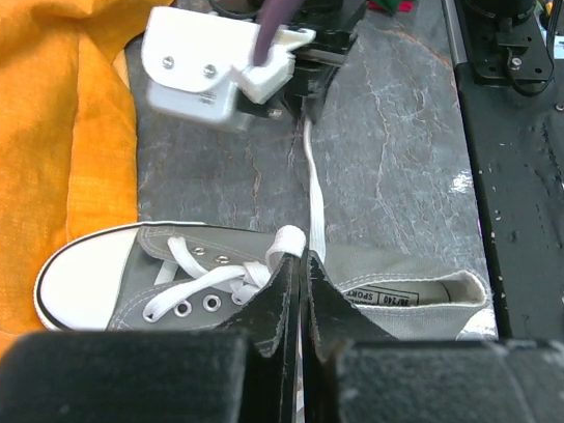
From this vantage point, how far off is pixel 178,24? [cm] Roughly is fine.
17
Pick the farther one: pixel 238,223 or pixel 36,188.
pixel 238,223
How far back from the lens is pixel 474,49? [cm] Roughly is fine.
35
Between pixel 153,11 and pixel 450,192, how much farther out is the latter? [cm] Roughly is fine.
13
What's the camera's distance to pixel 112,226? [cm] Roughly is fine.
29
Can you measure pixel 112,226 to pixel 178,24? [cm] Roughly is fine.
17
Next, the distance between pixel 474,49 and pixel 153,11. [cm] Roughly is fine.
30
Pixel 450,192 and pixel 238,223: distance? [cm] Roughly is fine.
16
